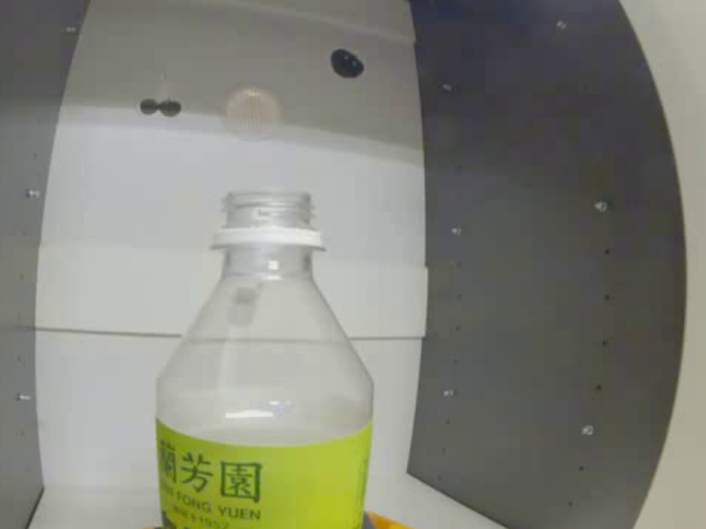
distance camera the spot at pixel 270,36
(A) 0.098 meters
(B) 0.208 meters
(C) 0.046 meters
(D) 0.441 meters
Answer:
(D)
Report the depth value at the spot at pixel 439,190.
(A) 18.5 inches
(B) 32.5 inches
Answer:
(A)
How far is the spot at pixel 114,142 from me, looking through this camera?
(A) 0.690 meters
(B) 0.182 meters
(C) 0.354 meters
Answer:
(C)
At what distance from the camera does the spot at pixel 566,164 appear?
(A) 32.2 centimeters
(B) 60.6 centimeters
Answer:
(A)
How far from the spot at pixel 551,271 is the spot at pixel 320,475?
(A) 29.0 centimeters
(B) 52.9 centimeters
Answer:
(A)
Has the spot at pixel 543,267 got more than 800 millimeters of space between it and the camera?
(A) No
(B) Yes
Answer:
(A)
